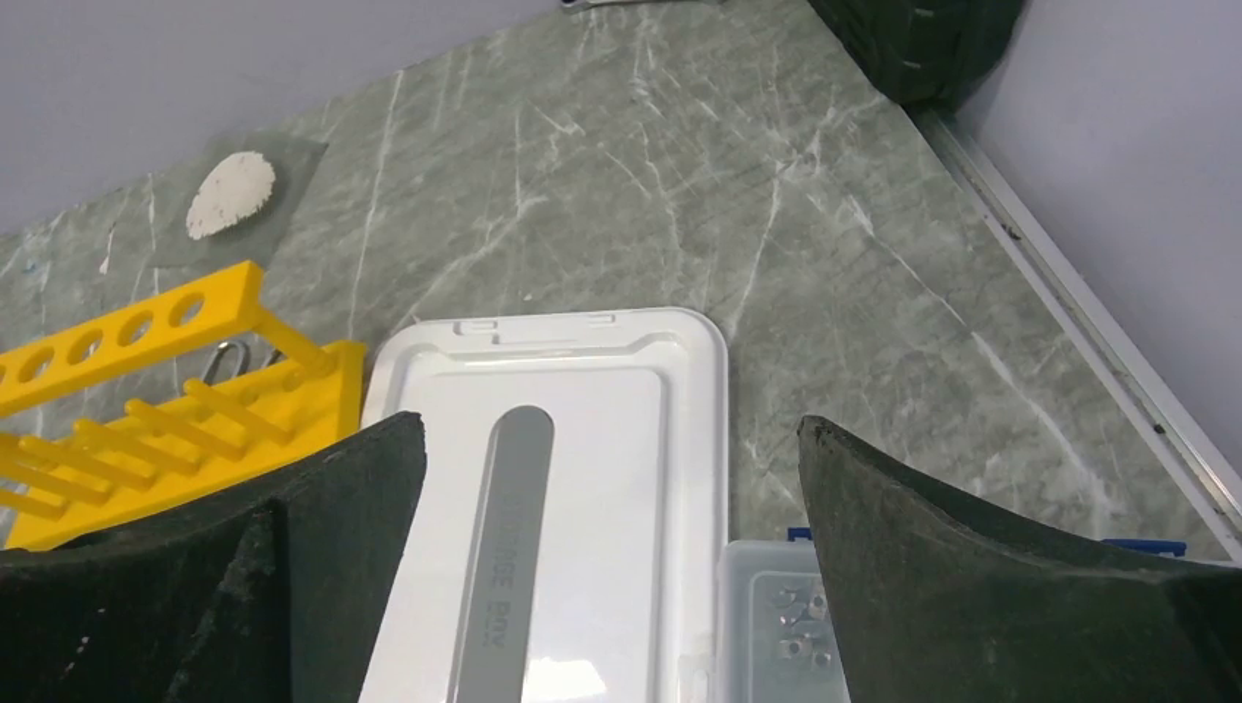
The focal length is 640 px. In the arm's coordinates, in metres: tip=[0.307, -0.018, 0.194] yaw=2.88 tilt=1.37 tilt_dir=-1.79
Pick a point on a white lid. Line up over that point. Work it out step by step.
White lid: pixel (646, 440)
Going straight down, the gripper lands at: (708, 556)
Gap right in the image ≈ -0.028 m
Gap up in the image ≈ 0.059 m
Image right, in the arm's axes = (cos(yaw), sin(yaw)) = (cos(2.88), sin(2.88)) = (-0.966, 0.259)
Image up, in the arm's axes = (-sin(yaw), cos(yaw)) = (-0.259, -0.966)
Move = gap right × image right + gap up × image up = -0.028 × (-0.966, 0.259) + 0.059 × (-0.259, -0.966) = (0.012, -0.064) m
New position = tip + move = (0.307, -0.018) + (0.012, -0.064) = (0.319, -0.082) m
Distance to move = √(0.012² + (-0.064)²) = 0.065 m
Lined up to begin with (within 0.02 m)? 0.065 ≥ 0.02, so no
